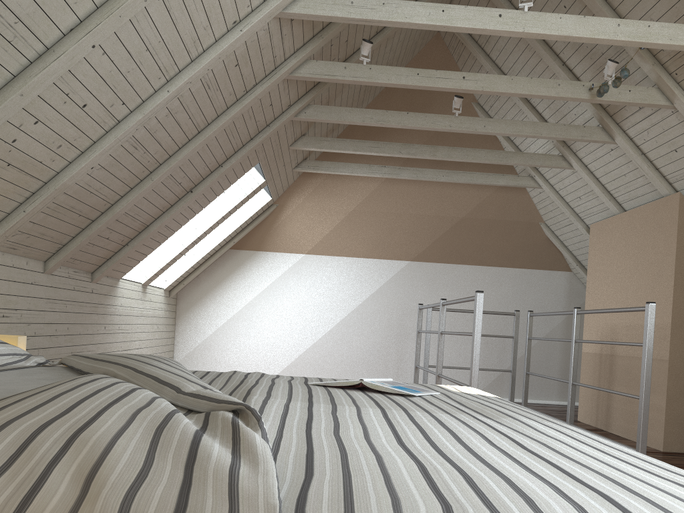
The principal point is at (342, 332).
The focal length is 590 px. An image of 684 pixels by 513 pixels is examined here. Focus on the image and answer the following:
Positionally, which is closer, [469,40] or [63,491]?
[63,491]

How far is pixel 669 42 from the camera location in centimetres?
243

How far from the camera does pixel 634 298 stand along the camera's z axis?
3.89 m

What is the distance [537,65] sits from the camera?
378 cm

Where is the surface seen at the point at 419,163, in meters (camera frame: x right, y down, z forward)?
(0.66, -1.46, 5.06)

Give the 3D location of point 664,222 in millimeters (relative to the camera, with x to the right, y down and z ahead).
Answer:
(1981, -679, 3604)

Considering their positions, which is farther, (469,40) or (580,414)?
(580,414)

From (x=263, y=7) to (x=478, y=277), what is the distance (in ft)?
12.5

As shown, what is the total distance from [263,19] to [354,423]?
6.48 ft

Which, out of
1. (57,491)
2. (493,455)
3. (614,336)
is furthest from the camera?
(614,336)

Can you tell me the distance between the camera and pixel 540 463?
0.77 m

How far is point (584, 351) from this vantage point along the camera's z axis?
15.0ft

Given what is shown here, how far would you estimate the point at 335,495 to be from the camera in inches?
22.9

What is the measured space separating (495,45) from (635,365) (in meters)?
2.34

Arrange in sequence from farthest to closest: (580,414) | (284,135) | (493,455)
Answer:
1. (580,414)
2. (284,135)
3. (493,455)

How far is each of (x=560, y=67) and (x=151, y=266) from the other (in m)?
3.11

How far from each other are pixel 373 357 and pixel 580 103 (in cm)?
283

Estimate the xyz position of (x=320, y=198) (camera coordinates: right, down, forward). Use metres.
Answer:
(-0.19, -1.20, 5.26)

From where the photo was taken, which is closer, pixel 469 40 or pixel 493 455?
pixel 493 455

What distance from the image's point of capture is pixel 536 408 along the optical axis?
17.3ft

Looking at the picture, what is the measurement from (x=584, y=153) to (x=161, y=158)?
2882 millimetres

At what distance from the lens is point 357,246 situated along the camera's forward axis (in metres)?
5.55

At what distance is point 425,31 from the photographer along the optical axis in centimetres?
420
